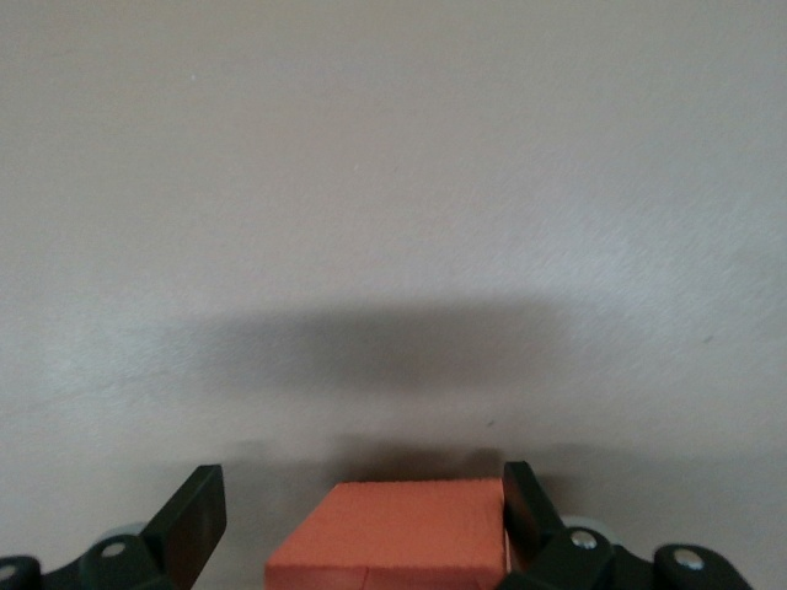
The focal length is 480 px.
For this image, determine the depth of the orange block. approximately 12.8 centimetres
teleop check: sideways distance from claw to the orange block? right 1.0 centimetres
